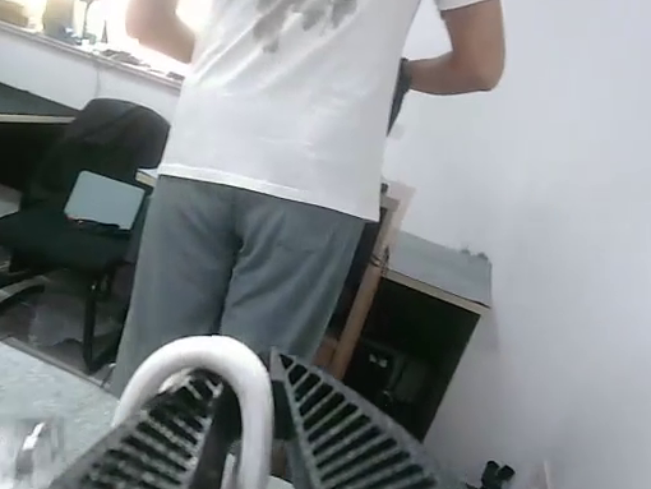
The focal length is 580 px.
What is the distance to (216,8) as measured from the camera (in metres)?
0.808

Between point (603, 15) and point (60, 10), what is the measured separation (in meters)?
1.757

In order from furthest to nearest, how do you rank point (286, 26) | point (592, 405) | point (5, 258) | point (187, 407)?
point (5, 258)
point (592, 405)
point (286, 26)
point (187, 407)

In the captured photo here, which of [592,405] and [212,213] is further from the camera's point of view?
[592,405]

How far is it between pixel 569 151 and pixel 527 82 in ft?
0.703

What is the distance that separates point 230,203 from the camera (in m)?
0.853

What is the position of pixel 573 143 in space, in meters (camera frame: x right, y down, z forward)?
(0.639, -0.260, 1.541)

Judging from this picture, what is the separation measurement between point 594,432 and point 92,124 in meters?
1.618

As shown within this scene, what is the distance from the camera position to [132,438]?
0.098 meters

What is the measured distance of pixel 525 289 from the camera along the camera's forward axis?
62.57 inches

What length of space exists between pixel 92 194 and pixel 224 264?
3.607ft

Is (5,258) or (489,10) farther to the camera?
(5,258)

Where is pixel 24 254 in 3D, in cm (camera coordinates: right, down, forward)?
(-88.4, 3.0, 166.6)

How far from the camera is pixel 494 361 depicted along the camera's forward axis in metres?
1.617

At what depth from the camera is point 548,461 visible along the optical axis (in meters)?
1.417

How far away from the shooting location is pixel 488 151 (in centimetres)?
162.5

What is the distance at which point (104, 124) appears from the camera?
1.807 metres

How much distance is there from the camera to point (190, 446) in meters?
0.100

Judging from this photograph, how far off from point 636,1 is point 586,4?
11.2cm

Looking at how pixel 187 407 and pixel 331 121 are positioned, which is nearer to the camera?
pixel 187 407

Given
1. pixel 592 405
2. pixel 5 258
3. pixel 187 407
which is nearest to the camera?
pixel 187 407

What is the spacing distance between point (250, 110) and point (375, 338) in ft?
3.060

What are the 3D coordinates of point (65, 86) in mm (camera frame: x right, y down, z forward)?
(-942, -574, 2073)
